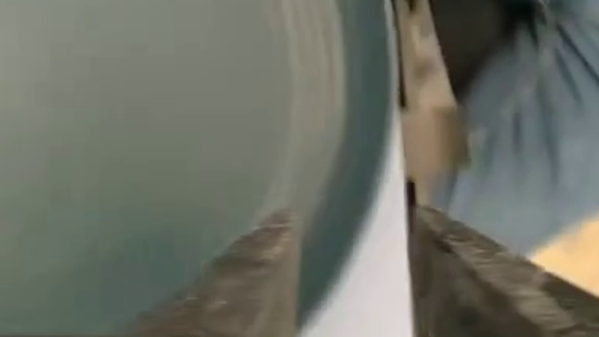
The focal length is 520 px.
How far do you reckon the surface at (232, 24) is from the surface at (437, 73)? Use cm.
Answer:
9 cm
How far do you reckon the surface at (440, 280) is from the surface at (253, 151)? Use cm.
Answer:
9 cm
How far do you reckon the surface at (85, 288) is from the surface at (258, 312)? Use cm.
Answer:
8 cm
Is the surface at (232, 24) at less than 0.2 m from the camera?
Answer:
Yes
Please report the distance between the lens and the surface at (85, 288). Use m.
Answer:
0.14 m
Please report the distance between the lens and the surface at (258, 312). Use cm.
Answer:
7 cm
